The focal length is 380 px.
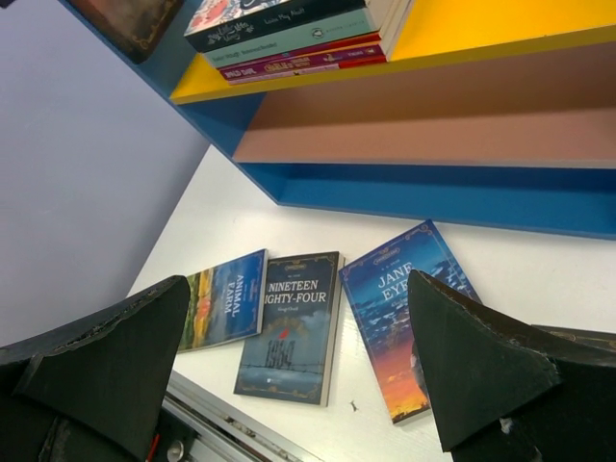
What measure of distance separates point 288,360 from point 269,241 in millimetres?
220

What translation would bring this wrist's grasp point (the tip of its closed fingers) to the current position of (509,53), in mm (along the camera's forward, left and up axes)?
(110, -143, 144)

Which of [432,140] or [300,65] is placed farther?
[432,140]

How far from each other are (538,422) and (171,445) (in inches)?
24.20

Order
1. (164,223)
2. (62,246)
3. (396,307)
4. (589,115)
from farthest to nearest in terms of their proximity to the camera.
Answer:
(164,223), (62,246), (396,307), (589,115)

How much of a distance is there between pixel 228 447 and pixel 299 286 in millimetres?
240

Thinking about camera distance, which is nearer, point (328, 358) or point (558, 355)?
point (558, 355)

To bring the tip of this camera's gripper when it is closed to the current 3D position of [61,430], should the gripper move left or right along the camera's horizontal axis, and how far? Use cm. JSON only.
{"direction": "left", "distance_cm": 4.3}

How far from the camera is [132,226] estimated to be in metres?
0.82

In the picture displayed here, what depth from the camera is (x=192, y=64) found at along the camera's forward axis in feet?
1.65

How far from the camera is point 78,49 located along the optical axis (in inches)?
27.36

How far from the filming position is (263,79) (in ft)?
1.27

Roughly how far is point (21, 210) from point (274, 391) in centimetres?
54.6

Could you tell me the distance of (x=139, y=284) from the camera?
2.591ft

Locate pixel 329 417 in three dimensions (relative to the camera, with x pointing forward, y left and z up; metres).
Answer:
(0.468, -0.024, -0.227)

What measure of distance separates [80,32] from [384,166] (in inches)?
24.06

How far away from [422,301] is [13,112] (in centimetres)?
76.9

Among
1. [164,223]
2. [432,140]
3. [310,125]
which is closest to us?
[432,140]

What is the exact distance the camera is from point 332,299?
521 mm

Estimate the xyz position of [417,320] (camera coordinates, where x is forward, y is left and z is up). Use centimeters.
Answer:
(13.5, -3.8, -3.1)

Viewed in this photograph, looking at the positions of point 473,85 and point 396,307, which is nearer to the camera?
point 473,85

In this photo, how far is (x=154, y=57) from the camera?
0.47 metres

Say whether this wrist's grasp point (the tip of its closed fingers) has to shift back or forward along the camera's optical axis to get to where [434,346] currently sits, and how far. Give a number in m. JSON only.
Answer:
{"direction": "back", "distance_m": 0.033}

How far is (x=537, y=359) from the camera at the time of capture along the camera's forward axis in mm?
66

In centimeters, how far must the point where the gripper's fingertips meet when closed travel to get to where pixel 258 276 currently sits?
45.9

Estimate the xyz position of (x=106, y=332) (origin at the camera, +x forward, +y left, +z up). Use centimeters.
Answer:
(9.0, 4.9, -2.3)

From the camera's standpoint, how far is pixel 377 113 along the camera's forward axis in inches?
18.56
